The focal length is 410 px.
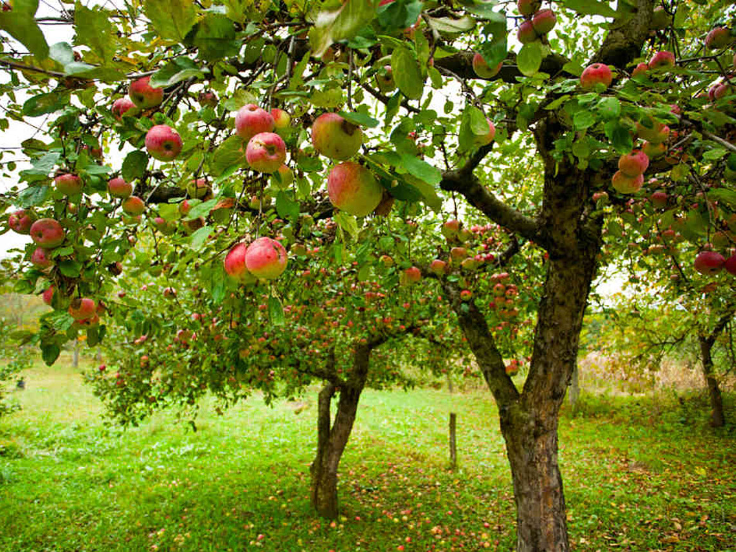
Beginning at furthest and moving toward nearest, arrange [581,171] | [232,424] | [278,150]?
[232,424] → [581,171] → [278,150]

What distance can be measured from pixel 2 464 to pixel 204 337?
7.47m

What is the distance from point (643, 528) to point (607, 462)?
364 cm

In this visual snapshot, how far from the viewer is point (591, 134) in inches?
84.7

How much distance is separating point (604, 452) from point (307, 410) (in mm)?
8976

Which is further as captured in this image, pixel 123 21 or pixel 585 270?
pixel 585 270

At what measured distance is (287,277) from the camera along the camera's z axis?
11.0ft

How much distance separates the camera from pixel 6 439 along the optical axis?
31.4ft

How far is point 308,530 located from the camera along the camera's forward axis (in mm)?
5770

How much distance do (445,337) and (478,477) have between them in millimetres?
3549

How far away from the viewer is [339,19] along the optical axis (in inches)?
22.8

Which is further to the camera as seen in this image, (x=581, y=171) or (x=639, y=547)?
(x=639, y=547)

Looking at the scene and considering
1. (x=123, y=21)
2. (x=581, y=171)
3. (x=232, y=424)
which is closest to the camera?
(x=123, y=21)

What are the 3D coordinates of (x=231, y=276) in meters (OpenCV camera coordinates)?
(-0.37, 0.00, 1.11)

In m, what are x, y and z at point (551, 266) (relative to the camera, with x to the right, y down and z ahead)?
(1.44, -0.07, 3.24)

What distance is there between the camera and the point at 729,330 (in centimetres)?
582

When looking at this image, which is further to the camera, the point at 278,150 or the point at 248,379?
the point at 248,379

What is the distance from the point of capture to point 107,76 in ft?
2.58

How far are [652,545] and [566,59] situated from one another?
18.3 ft

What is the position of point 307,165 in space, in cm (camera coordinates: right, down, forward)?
(-14, -27, 99)

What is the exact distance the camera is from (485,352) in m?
3.80

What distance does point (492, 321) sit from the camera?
16.5ft

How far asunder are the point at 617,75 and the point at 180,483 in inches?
347
